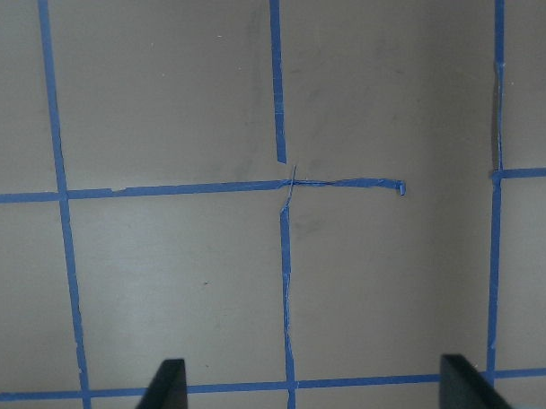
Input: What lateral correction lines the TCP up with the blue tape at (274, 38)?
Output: Compared with the fingertips, the blue tape at (274, 38) sits off to the side by 0.020 meters left.
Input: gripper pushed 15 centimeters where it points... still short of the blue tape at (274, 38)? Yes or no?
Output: yes
